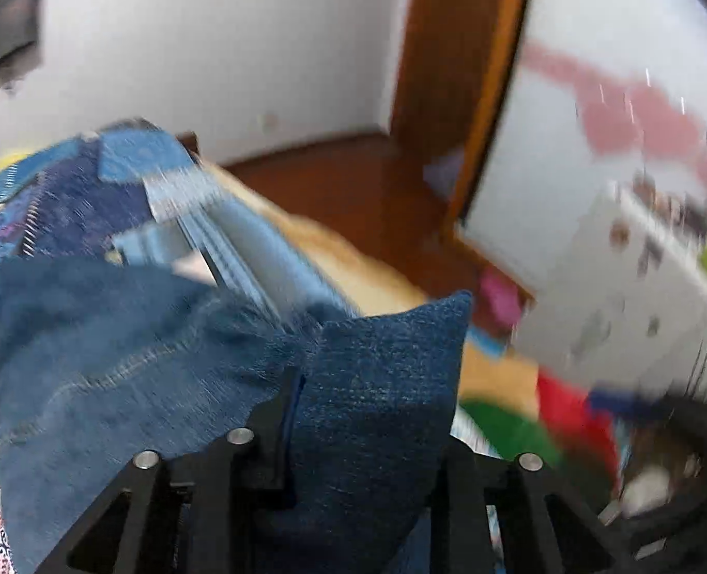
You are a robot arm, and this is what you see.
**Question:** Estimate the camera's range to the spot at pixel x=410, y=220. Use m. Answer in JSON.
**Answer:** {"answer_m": 1.41}

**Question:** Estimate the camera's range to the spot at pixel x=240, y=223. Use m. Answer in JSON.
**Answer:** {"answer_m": 0.36}

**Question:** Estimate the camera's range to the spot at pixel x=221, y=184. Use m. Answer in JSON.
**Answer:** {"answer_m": 0.49}

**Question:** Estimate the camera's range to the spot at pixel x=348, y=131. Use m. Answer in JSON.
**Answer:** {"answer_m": 1.94}

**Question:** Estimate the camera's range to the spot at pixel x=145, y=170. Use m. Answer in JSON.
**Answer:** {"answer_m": 0.47}

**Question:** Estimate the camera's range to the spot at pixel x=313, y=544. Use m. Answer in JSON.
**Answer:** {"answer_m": 0.06}

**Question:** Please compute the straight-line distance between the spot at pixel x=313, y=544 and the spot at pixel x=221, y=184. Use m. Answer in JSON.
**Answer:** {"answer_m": 0.54}

